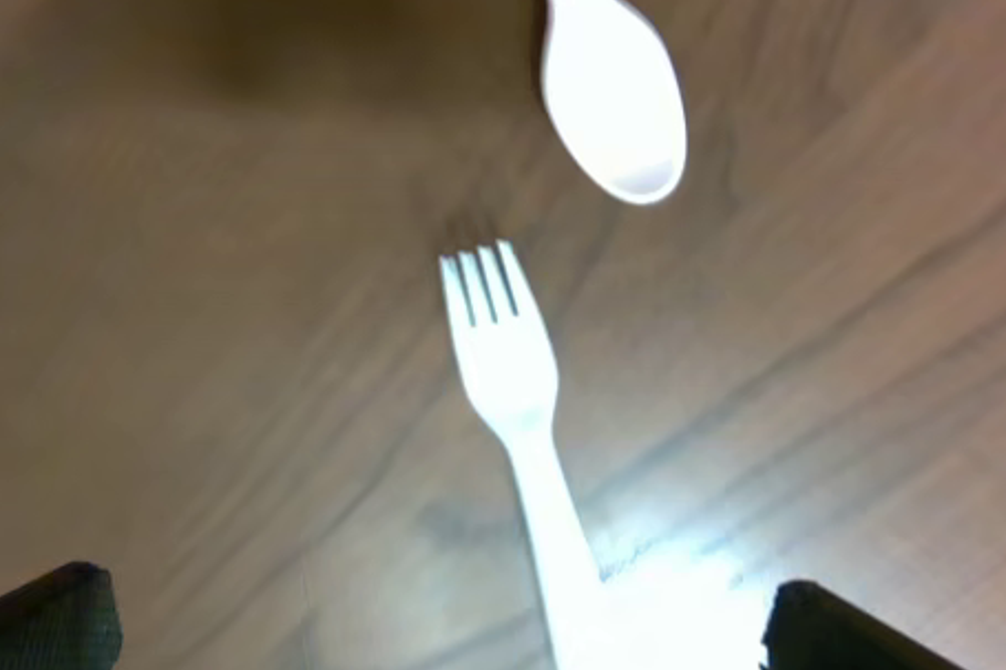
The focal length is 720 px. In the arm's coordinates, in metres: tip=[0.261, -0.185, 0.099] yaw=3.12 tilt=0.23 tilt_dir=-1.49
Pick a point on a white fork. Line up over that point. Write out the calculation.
White fork: at (494, 315)
Going straight down, the gripper lands at: (447, 411)
Error right in the image ~ 0.013 m
Error up in the image ~ 0.028 m
Image right, in the arm's axes = (cos(yaw), sin(yaw)) = (cos(3.12), sin(3.12)) = (-1.000, 0.022)
Image up, in the arm's axes = (-sin(yaw), cos(yaw)) = (-0.022, -1.000)
Move = error right * image right + error up * image up = 0.013 * (-1.000, 0.022) + 0.028 * (-0.022, -1.000) = (-0.014, -0.028) m
Goal = tip + move = (0.261, -0.185) + (-0.014, -0.028) = (0.247, -0.213) m
Length of the move = sqrt((-0.014)**2 + (-0.028)**2) = 0.031 m
Already lined up (within 0.02 m)? 0.031 >= 0.02, so no
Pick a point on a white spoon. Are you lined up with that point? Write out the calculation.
White spoon: at (606, 74)
Going straight down, the gripper lands at: (447, 411)
Error right in the image ~ 0.040 m
Error up in the image ~ 0.091 m
Image right, in the arm's axes = (cos(yaw), sin(yaw)) = (cos(3.12), sin(3.12)) = (-1.000, 0.022)
Image up, in the arm's axes = (-sin(yaw), cos(yaw)) = (-0.022, -1.000)
Move = error right * image right + error up * image up = 0.040 * (-1.000, 0.022) + 0.091 * (-0.022, -1.000) = (-0.042, -0.090) m
Goal = tip + move = (0.261, -0.185) + (-0.042, -0.090) = (0.219, -0.275) m
Length of the move = sqrt((-0.042)**2 + (-0.090)**2) = 0.099 m
Lined up (within 0.02 m)? 0.099 >= 0.02, so no
